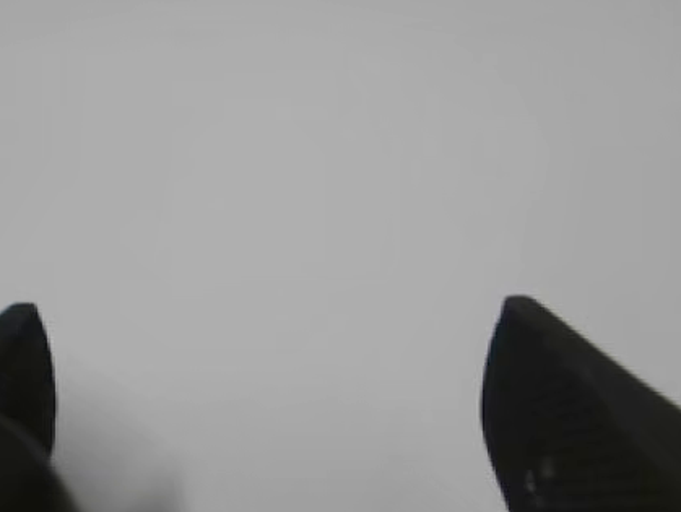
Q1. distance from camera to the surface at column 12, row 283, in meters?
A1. Maybe 0.174 meters.

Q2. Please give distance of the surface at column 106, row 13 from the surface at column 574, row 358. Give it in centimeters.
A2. Somewhere around 20.9 centimeters.

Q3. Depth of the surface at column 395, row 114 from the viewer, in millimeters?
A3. About 222 millimeters from the camera.

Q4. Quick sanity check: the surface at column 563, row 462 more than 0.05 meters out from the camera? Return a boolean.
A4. True

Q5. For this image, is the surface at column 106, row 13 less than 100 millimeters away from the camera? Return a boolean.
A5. False

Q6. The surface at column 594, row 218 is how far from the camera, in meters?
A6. 0.194 meters.

